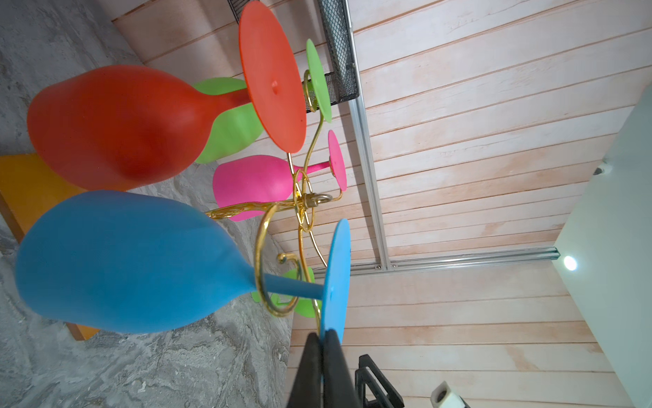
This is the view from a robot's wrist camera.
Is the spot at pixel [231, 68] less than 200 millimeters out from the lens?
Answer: no
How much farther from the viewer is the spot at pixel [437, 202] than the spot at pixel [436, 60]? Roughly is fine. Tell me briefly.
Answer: Around 270 millimeters, I think.
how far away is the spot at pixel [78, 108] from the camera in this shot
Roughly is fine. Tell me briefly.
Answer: Around 145 millimeters.
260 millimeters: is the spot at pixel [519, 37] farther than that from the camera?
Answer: yes
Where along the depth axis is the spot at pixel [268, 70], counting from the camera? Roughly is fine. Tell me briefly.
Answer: 133 millimeters, roughly.
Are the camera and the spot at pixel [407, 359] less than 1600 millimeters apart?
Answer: yes
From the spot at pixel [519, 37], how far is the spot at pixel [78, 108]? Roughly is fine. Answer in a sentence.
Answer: They're about 627 millimeters apart.
